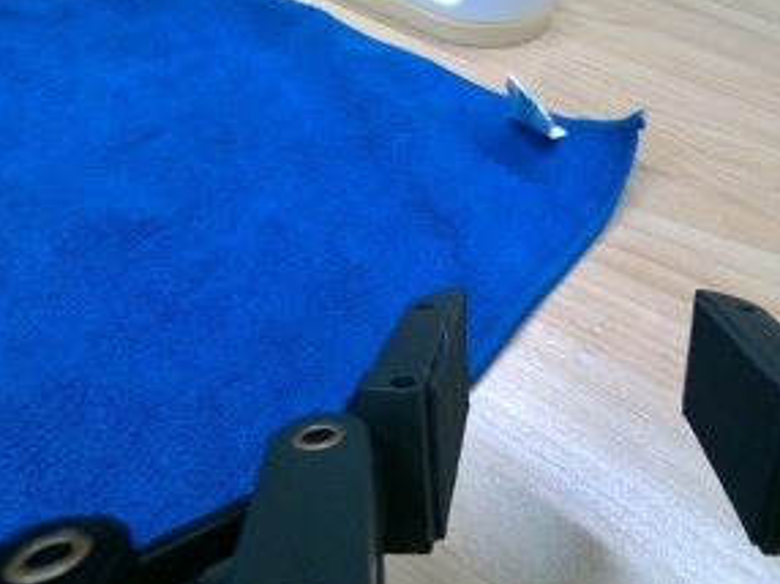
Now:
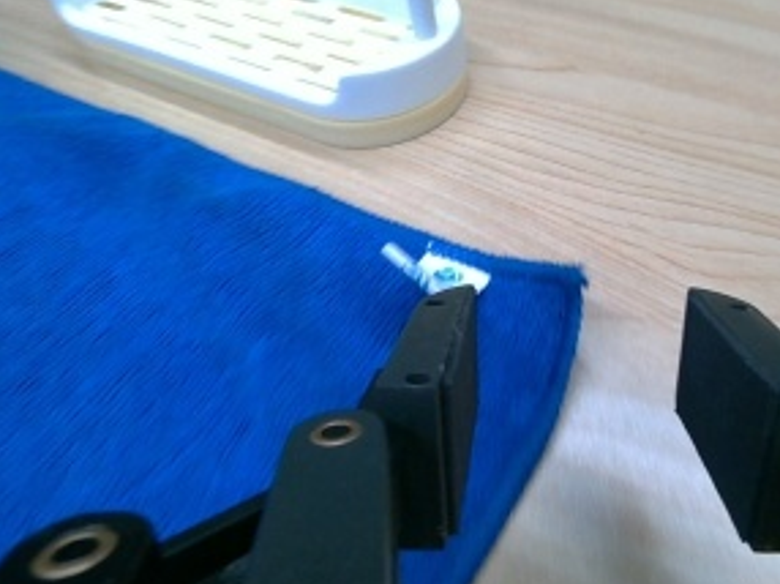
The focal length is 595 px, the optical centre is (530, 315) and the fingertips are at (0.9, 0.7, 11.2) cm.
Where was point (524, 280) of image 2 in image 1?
[593, 132]
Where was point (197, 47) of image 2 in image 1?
out of view
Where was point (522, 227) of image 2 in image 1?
[587, 111]
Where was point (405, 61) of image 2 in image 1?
out of view
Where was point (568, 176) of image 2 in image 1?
[622, 87]
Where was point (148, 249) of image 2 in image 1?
[310, 75]
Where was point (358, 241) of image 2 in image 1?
[467, 98]
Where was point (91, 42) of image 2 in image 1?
out of view
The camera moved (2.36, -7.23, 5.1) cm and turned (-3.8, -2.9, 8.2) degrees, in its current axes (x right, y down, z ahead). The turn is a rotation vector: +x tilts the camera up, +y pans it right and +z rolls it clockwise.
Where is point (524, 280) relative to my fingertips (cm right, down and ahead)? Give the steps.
Match in image 1: (593, 132)
Lens distortion: small
Without the rotation = (593, 132) rotated by (3.8, 2.9, -8.2) degrees = (595, 77)
Parallax in y = 77 - 280 = -203 px
Pixels from centre = 77 - 315 = -238 px
Depth = (focal length * move down - pixels from centre * move ahead) / parallax = (595 * (-7.23) - (-238) * 5.1) / (-203) = (-4301.85 - (-1213.8)) / (-203) = -3088.05 / (-203) = 15.2 cm
Right of the camera = (x - centre x) * depth / focal length = (524 - 530) * 15.2 / 595 = -0.2 cm
Down from the camera = (y - centre y) * depth / focal length = (280 - 315) * 15.2 / 595 = -0.9 cm
From the fingertips = (right, down, depth) - fingertips = (-0.2, -0.9, 15.2) - (0.9, 0.7, 11.2) = (-1.1, -1.6, 4.0) cm
Would closing now pinch that exact spot? no
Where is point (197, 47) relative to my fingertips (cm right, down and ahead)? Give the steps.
Match in image 1: out of view, so can't triangulate
Estimated depth ~ 20.9 cm
Right of the camera = (x - centre x) * depth / focal length = (197 - 530) * 20.9 / 595 = -11.7 cm
Down from the camera = (y - centre y) * depth / focal length = (47 - 315) * 20.9 / 595 = -9.4 cm
From the fingertips = (right, down, depth) - fingertips = (-11.7, -9.4, 20.9) - (0.9, 0.7, 11.2) = (-12.6, -10.1, 9.7) cm
Would closing now pinch that exact spot? no
